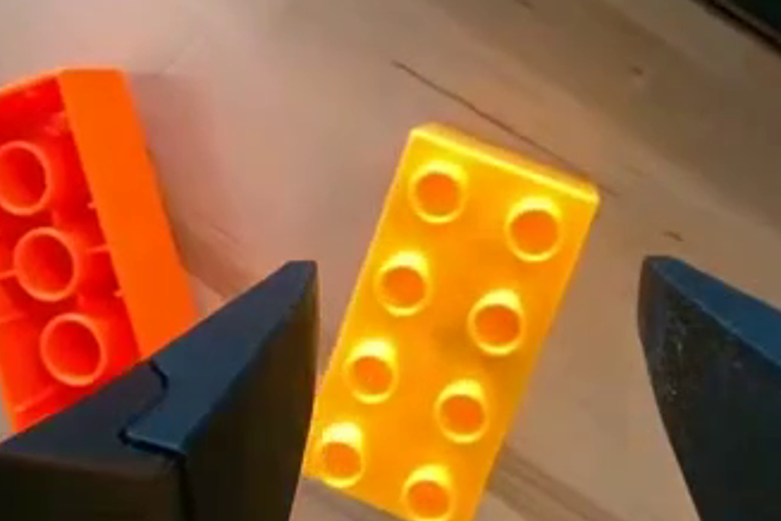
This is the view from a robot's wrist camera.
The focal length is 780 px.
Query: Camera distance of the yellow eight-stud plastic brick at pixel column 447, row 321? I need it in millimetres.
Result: roughly 127 mm
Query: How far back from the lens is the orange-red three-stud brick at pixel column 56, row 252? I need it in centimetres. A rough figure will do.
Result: roughly 14 cm
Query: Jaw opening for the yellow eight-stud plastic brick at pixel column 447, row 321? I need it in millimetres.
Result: roughly 32 mm
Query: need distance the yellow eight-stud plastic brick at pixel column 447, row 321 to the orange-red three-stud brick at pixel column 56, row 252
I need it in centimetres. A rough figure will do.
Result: roughly 7 cm
